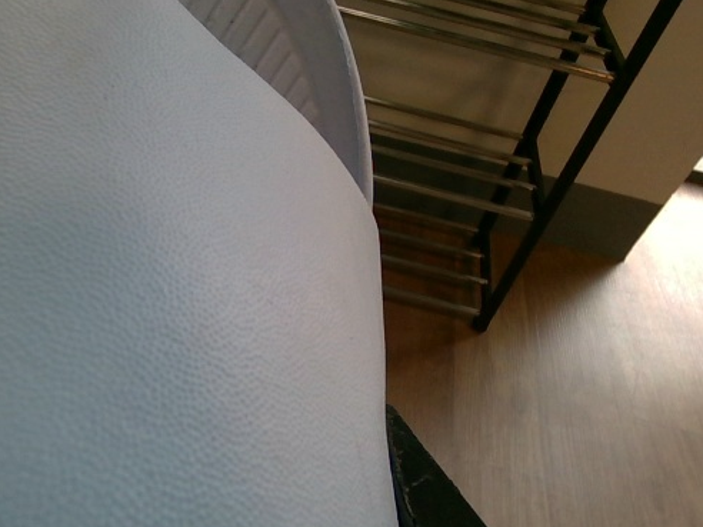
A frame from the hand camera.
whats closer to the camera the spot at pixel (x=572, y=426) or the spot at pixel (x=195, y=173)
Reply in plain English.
The spot at pixel (x=195, y=173), I think.
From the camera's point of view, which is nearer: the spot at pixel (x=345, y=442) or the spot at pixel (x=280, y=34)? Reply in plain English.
The spot at pixel (x=345, y=442) is in front.
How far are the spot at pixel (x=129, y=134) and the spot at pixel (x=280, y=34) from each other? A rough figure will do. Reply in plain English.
I get 2 inches.
